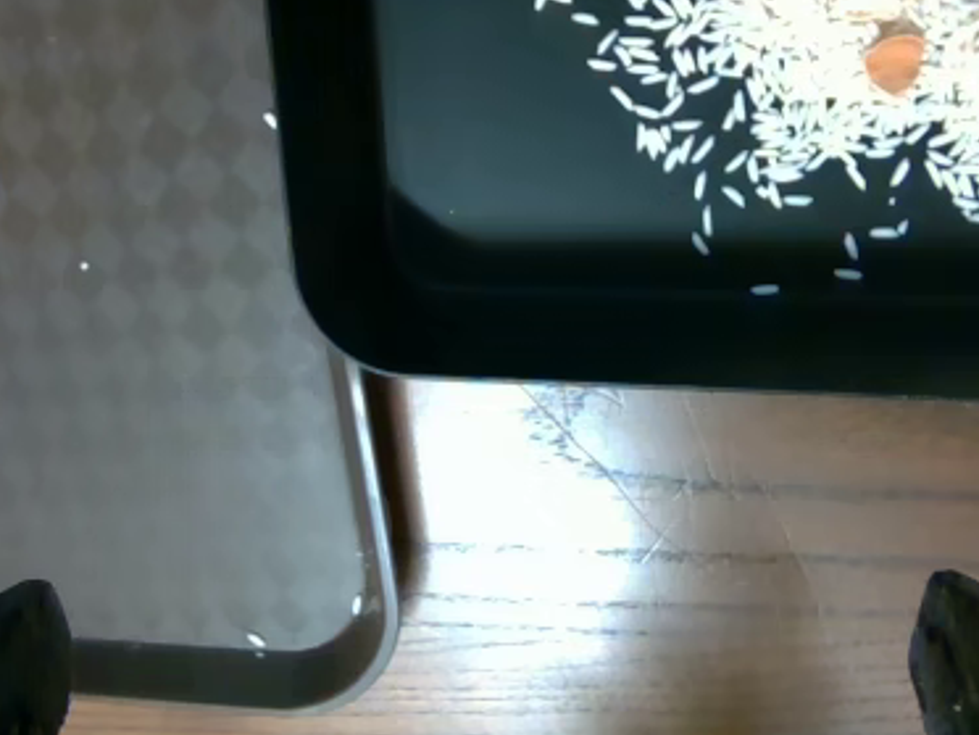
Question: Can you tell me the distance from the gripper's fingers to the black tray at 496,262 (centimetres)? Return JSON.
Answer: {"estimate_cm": 14.1}

